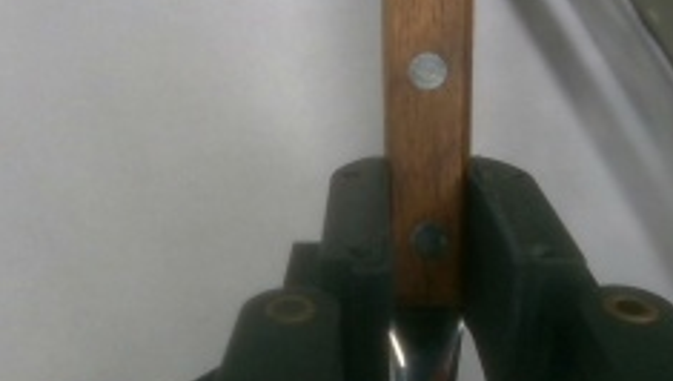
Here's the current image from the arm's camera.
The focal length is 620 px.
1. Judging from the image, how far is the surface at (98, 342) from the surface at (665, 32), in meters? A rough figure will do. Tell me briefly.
About 0.14 m, straight-line.
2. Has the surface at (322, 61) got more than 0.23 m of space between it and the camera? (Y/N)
N
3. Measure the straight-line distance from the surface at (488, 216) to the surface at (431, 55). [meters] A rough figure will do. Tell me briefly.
Just about 0.02 m.
